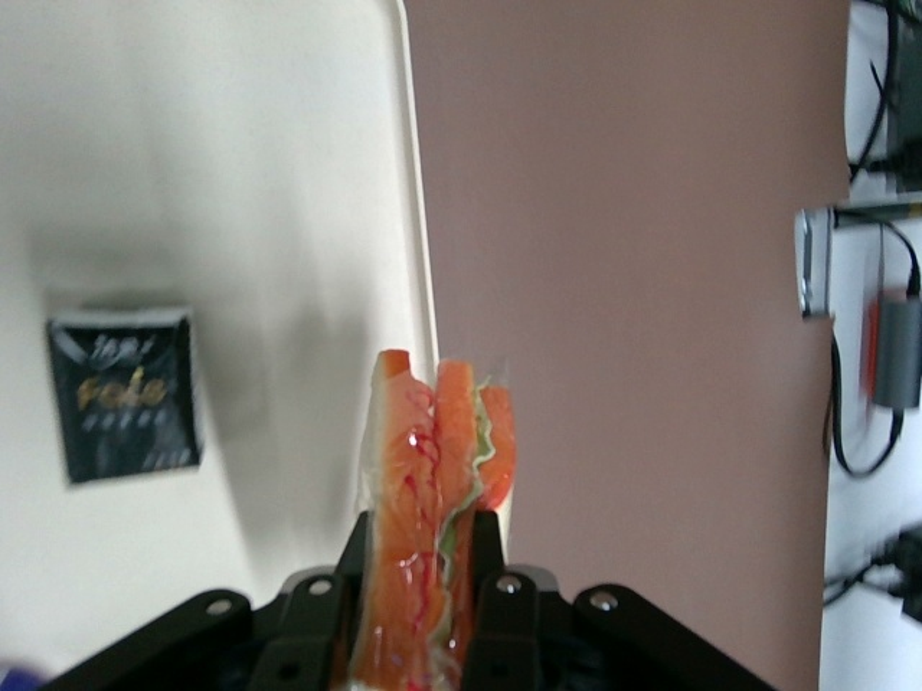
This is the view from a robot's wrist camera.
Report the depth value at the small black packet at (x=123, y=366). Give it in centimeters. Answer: 23.5 centimeters.
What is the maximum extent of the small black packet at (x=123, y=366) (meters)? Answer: 0.071 meters.
